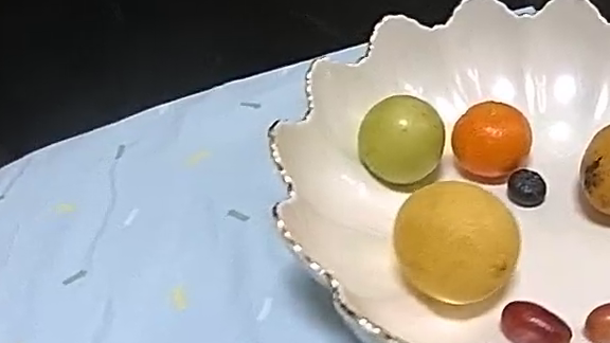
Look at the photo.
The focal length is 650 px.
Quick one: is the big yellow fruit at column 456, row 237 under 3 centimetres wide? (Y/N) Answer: N
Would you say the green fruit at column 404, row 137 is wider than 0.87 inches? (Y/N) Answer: Y
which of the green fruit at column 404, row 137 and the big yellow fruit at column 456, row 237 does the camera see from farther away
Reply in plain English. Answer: Of the green fruit at column 404, row 137 and the big yellow fruit at column 456, row 237, the one sitting further away is the green fruit.
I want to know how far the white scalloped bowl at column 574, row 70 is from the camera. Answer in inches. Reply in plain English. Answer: The white scalloped bowl at column 574, row 70 is at a depth of 15.4 inches.
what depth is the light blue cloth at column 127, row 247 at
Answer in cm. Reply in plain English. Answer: The light blue cloth at column 127, row 247 sits 36.9 centimetres from the camera.
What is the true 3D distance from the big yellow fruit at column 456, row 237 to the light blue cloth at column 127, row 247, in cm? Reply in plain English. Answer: A string stretched from the big yellow fruit at column 456, row 237 to the light blue cloth at column 127, row 247 would measure 19.7 centimetres.
